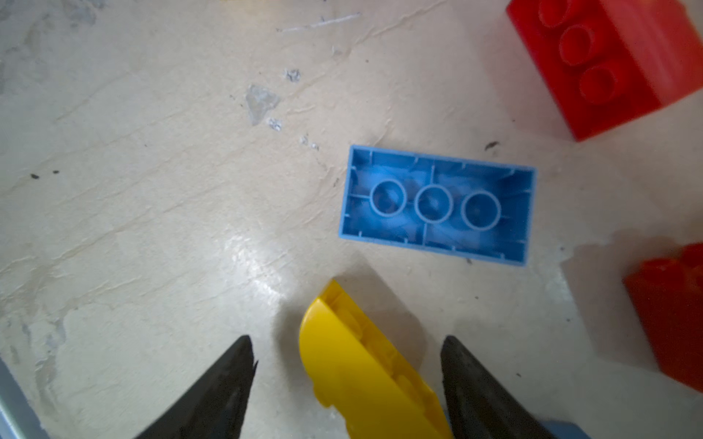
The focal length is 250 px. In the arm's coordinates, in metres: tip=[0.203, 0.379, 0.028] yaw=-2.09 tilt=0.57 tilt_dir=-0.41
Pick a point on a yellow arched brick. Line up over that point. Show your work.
Yellow arched brick: pixel (361, 372)
Spot straight below the gripper: (348, 358)
Error right in the image ≈ 0.005 m
Error up in the image ≈ 0.002 m
Image right, in the arm's axes = (cos(yaw), sin(yaw)) = (cos(-2.09), sin(-2.09)) = (-0.496, -0.868)
Image up, in the arm's axes = (-sin(yaw), cos(yaw)) = (0.868, -0.496)
Move = error right * image right + error up * image up = 0.005 * (-0.496, -0.868) + 0.002 * (0.868, -0.496) = (-0.001, -0.005) m
Target = tip + move = (0.203, 0.379) + (-0.001, -0.005) = (0.202, 0.374) m
Distance to move = sqrt((-0.001)^2 + (-0.005)^2) = 0.005 m
Already lined up (within 0.02 m)? 0.005 < 0.02, so yes
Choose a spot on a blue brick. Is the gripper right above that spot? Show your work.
Blue brick: pixel (438, 205)
Spot straight below the gripper: (348, 358)
Error right in the image ≈ 0.034 m
Error up in the image ≈ 0.055 m
Image right, in the arm's axes = (cos(yaw), sin(yaw)) = (cos(-2.09), sin(-2.09)) = (-0.496, -0.868)
Image up, in the arm's axes = (-sin(yaw), cos(yaw)) = (0.868, -0.496)
Move = error right * image right + error up * image up = 0.034 * (-0.496, -0.868) + 0.055 * (0.868, -0.496) = (0.031, -0.057) m
Target = tip + move = (0.203, 0.379) + (0.031, -0.057) = (0.234, 0.322) m
Distance to move = sqrt(0.031^2 + (-0.057)^2) = 0.065 m
Lined up (within 0.02 m)? 0.065 >= 0.02, so no
